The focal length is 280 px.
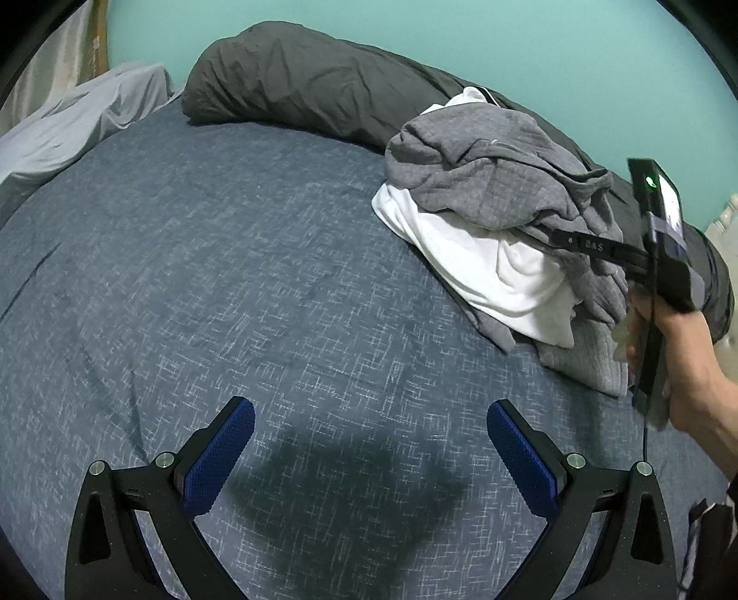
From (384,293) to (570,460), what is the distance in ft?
0.78

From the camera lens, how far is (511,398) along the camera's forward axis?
0.26 meters

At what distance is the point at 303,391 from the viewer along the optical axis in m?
0.21

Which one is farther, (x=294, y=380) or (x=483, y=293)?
(x=483, y=293)

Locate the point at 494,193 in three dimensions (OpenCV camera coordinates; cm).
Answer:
(14.3, -13.8, 28.4)

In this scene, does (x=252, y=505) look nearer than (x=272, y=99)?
Yes

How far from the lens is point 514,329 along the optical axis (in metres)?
0.29

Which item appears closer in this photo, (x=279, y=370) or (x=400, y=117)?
(x=279, y=370)

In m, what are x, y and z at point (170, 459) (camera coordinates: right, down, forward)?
(-0.060, 0.043, 0.061)

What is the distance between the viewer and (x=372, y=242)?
327 mm

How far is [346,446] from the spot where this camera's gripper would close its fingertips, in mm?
91

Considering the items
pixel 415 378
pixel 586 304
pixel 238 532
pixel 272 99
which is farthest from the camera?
pixel 272 99

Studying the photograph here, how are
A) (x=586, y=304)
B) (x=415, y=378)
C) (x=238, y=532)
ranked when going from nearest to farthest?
1. (x=238, y=532)
2. (x=415, y=378)
3. (x=586, y=304)

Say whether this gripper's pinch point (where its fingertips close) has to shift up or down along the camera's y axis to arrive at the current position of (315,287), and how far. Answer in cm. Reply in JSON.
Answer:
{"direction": "up", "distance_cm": 6.0}

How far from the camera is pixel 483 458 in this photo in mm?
211

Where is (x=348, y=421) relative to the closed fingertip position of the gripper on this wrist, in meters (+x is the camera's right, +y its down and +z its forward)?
(-0.017, 0.047, 0.075)

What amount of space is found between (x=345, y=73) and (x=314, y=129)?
5.19 inches

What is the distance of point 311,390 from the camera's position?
21.2 centimetres

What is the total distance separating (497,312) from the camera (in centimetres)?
28.5

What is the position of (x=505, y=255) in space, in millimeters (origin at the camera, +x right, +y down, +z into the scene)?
(158, -68, 302)

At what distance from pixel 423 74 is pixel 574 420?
676 millimetres

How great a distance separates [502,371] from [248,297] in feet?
0.87

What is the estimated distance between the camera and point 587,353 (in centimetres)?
29.9

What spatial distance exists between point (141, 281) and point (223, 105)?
1.458 ft

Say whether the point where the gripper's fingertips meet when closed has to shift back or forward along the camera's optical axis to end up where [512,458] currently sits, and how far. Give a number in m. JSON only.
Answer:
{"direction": "back", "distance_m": 0.047}

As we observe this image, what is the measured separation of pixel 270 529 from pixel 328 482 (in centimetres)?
5.7

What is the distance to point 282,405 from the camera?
7.87 inches
